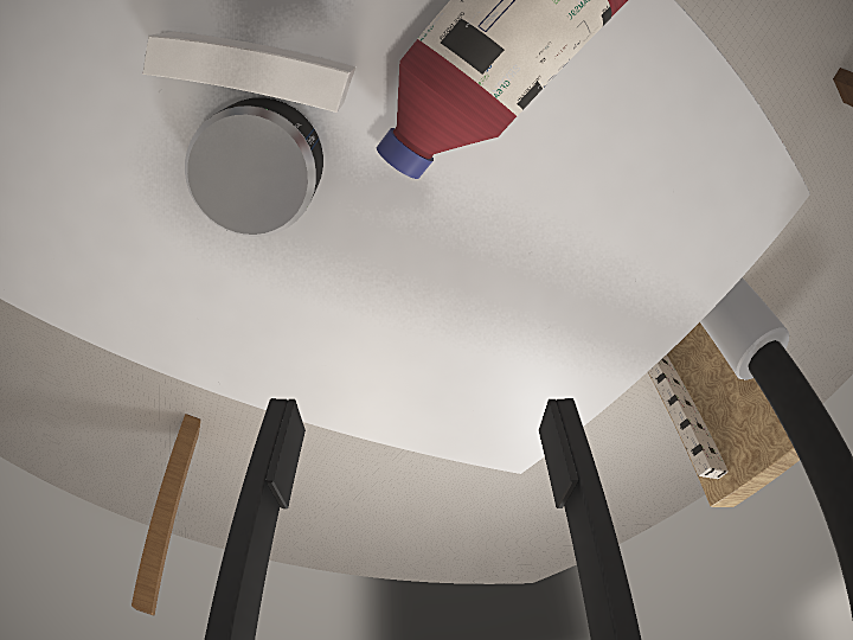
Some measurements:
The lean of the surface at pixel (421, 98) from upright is 44 degrees.
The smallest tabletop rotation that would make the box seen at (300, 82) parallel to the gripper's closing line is 20 degrees.
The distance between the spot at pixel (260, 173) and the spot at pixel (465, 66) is 13cm.
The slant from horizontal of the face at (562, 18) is 13 degrees.
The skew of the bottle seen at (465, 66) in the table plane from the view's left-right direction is 52 degrees.
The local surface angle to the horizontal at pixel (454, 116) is 34 degrees.
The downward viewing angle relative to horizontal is 49 degrees.
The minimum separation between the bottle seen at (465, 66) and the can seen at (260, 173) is 4cm.
